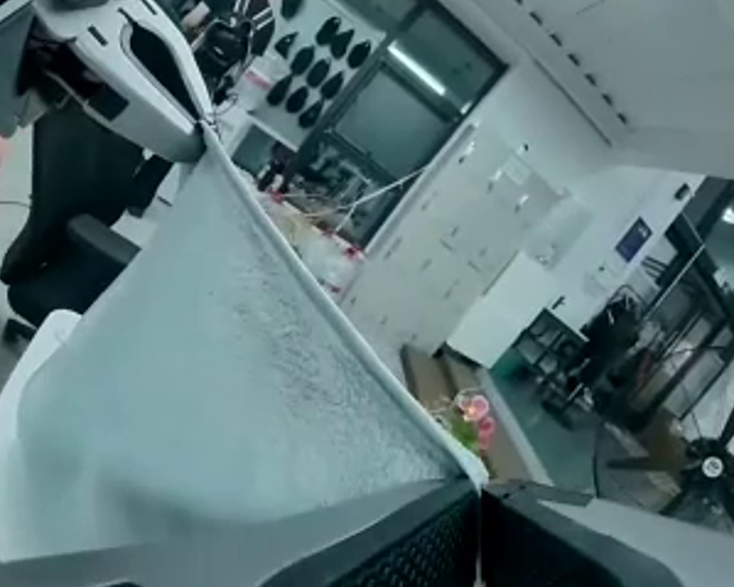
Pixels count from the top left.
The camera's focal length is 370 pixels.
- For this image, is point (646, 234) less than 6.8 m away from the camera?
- yes
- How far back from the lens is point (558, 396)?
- about 3.53 m
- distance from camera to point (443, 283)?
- about 2.89 m
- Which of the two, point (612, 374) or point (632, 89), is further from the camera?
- point (612, 374)
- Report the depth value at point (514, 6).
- about 2.42 m
